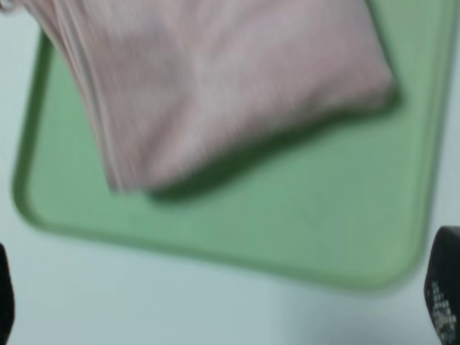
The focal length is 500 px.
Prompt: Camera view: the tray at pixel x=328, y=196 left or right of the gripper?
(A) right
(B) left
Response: (A)

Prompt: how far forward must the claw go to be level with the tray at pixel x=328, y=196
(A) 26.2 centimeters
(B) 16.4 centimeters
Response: (B)

